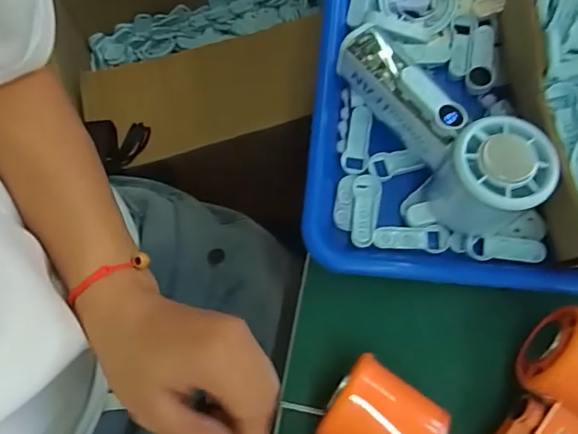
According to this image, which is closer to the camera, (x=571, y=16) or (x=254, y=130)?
(x=571, y=16)

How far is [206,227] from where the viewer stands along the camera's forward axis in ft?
1.562

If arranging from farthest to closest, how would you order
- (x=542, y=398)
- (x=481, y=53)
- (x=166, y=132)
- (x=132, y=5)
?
(x=132, y=5), (x=166, y=132), (x=481, y=53), (x=542, y=398)

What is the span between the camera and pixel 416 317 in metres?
0.341

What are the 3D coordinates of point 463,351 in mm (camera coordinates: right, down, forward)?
(116, 90, 325)

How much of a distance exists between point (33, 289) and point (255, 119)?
13.83 inches

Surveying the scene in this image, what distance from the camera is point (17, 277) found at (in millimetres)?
226

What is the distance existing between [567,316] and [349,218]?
0.143 meters

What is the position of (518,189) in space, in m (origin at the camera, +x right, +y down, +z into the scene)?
(0.125, -0.015, 0.265)

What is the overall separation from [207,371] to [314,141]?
165 mm

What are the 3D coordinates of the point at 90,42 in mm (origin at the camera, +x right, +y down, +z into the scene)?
(-328, -287, 802)

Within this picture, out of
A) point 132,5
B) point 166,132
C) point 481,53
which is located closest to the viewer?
point 481,53

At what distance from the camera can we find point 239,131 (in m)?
0.547

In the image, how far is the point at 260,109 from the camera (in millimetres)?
545

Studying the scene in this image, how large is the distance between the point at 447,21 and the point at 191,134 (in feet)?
0.969

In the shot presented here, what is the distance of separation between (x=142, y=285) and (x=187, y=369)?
71 mm

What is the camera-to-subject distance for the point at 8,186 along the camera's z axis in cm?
28.3

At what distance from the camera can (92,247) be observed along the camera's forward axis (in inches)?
11.85

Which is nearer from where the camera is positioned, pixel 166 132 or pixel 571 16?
pixel 571 16

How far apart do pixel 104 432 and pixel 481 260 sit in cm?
30.0

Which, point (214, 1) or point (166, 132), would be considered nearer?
point (166, 132)

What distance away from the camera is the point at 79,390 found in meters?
0.318

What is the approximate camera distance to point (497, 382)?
0.311m
